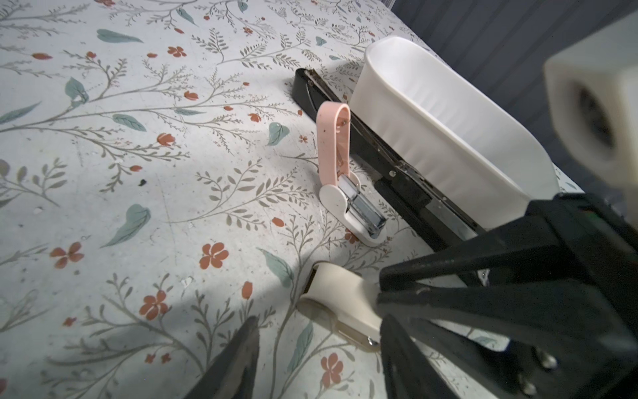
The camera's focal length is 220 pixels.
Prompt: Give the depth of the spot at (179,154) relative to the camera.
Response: approx. 0.166 metres

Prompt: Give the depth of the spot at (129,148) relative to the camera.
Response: approx. 0.154 metres

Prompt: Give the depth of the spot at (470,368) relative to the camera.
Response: approx. 0.105 metres

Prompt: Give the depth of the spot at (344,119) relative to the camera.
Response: approx. 0.160 metres

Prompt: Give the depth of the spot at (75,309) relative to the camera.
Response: approx. 0.106 metres

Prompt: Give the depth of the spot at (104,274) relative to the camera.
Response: approx. 0.116 metres

